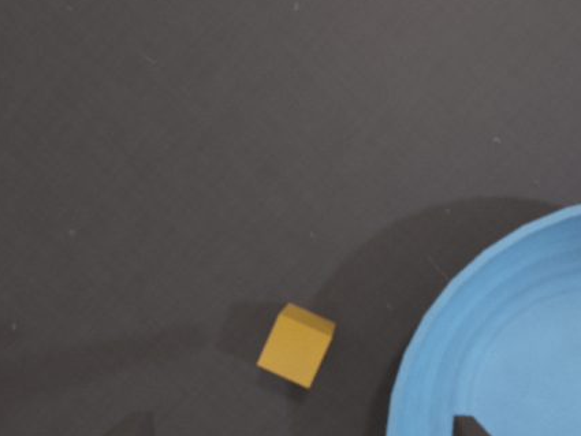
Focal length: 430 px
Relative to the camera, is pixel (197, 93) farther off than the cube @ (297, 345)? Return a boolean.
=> True
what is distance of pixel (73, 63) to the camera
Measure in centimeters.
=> Close to 19.4cm.
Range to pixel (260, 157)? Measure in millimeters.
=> Maybe 181mm.
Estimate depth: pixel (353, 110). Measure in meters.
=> 0.175m.
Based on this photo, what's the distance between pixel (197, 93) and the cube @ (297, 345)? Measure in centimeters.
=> Roughly 10.8cm in a straight line.
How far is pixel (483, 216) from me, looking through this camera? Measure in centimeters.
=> Depth: 16.6cm.
